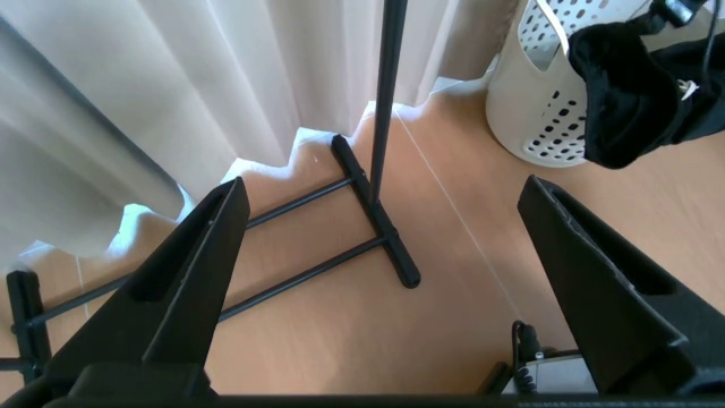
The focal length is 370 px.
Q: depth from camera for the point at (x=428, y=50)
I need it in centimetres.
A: 79.0 cm
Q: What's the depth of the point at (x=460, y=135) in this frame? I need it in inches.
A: 38.7 in
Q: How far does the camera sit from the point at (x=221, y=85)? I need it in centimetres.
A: 63.0 cm
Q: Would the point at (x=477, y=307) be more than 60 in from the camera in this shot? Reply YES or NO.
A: NO
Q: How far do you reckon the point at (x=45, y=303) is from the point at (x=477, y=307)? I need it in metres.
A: 0.945 m
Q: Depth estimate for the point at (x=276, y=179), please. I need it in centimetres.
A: 93.0 cm
